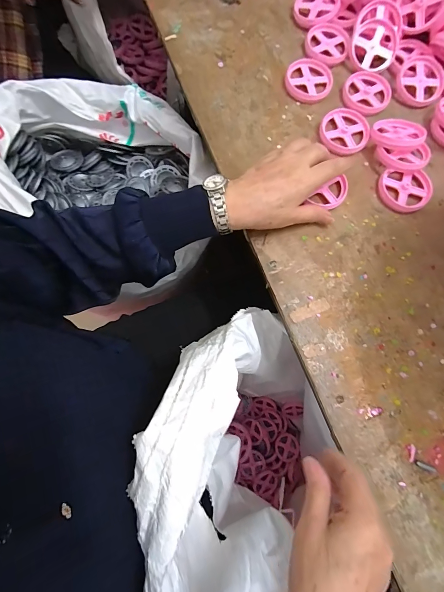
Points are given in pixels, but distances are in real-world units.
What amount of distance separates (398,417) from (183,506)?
0.234m

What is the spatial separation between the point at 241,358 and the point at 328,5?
1.736 ft

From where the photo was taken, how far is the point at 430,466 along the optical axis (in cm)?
29.3

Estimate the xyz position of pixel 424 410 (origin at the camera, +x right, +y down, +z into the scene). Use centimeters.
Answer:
(21.8, 12.4, 30.7)

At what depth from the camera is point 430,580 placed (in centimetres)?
26.7

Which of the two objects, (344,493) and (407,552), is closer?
(344,493)

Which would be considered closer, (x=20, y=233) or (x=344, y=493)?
(x=344, y=493)

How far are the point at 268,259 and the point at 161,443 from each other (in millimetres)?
222

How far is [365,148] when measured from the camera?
39.0 centimetres

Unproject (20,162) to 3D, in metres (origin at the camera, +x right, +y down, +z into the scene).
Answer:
(-0.365, -0.242, 0.544)

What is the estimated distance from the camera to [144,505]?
0.241m

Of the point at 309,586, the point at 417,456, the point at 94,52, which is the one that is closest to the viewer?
the point at 309,586

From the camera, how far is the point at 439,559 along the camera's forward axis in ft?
0.889

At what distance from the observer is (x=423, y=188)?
14.53 inches

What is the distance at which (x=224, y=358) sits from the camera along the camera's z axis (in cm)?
31.1

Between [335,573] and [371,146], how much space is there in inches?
17.93

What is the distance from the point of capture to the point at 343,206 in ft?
1.203

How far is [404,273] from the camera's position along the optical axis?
1.138 ft

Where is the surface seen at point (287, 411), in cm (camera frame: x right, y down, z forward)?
(17.2, 30.5, 75.8)

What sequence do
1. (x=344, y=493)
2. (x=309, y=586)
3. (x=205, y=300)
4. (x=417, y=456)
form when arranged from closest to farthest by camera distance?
(x=309, y=586), (x=344, y=493), (x=417, y=456), (x=205, y=300)

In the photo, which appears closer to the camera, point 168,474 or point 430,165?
point 168,474

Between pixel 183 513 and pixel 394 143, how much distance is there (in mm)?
469

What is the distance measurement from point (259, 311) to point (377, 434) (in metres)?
0.190
